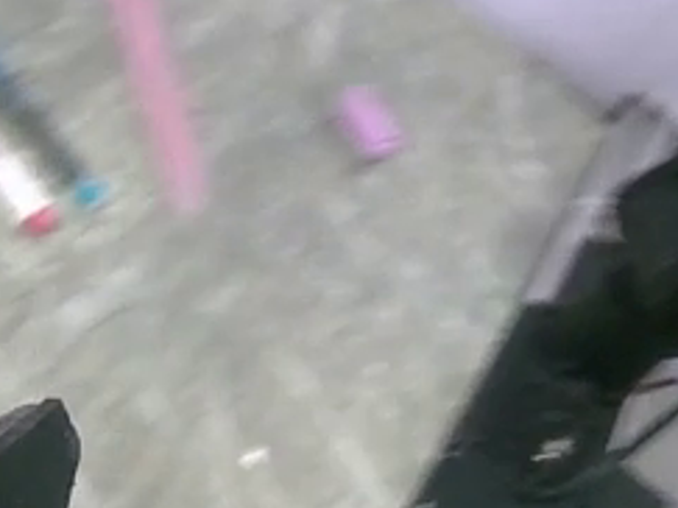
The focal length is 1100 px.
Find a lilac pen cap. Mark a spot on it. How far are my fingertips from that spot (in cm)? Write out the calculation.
Where the fingertips would meet: pixel (390, 436), depth ≈ 14.9 cm
Lilac pen cap: pixel (366, 124), depth ≈ 64.2 cm
Ahead = object depth - fingertip depth = 64.2 - 14.9 = 49.3 cm
Right of the fingertips ≈ -3.4 cm
Down from the fingertips ≈ -12.4 cm
Total distance = √(ahead² + right² + down²) = √(49.3² + (-3.4)² + (-12.4)²) = 50.9 cm
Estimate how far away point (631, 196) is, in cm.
55.1
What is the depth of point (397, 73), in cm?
70.9
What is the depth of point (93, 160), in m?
0.54
